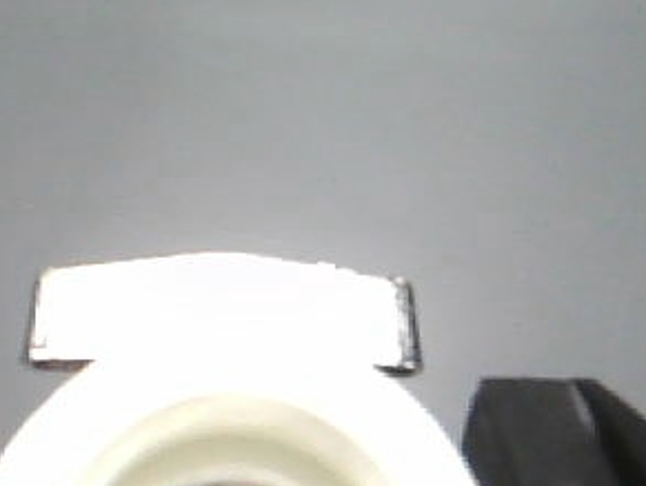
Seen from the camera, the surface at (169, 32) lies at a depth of 5.7 feet.
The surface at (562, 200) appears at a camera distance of 5.2 feet.
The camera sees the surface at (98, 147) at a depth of 5.2 feet.
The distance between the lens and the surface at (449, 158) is 5.4 feet.
